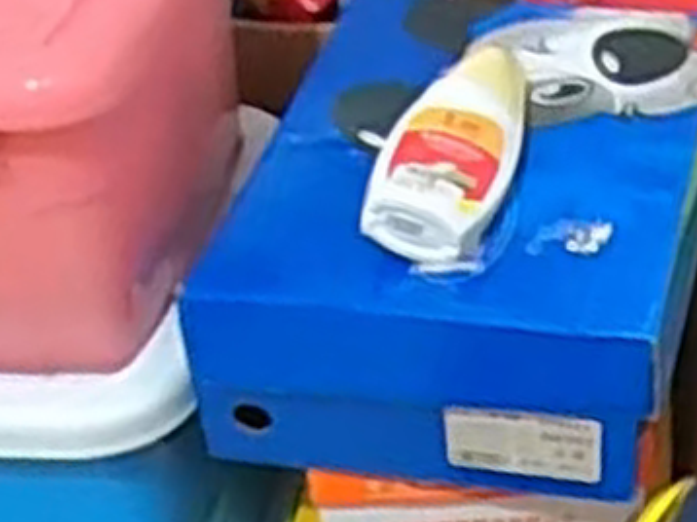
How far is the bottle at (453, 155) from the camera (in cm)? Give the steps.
Edge pixels: (504, 46), (398, 257)
Physical span ≈ 10.9 cm
Span in the image = √((504 − 398)² + (257 − 46)²) = 236 px
Focal length ≈ 1520 px
Depth = focal length × physical span / span in the image = 1520 × 10.9 / 236 = 70.2 cm
